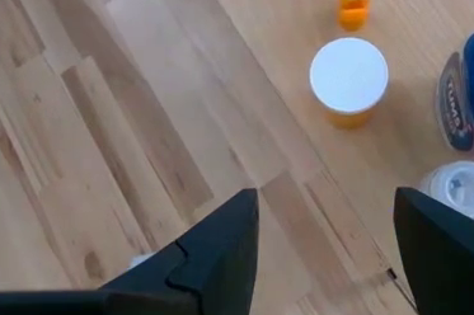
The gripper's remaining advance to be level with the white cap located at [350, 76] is 13.8 cm.
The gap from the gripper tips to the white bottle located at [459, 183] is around 15.0 cm.
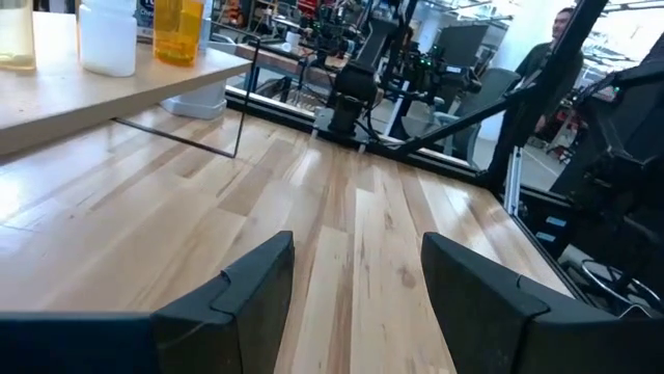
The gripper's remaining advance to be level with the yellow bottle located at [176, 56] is 24.2 cm.
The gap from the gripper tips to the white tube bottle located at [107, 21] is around 23.3 cm.
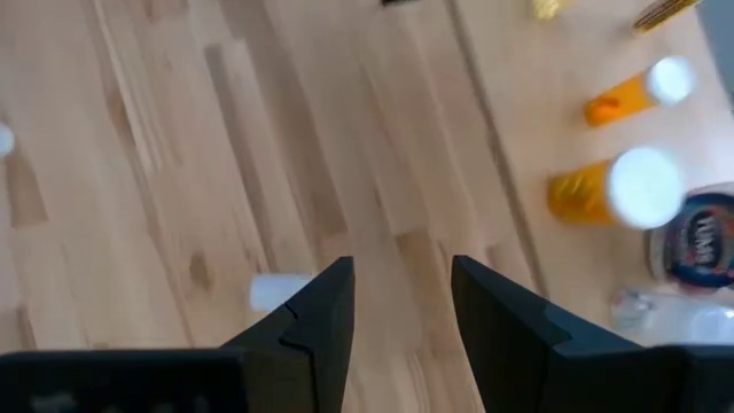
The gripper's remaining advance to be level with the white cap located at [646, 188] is 9.6 cm.
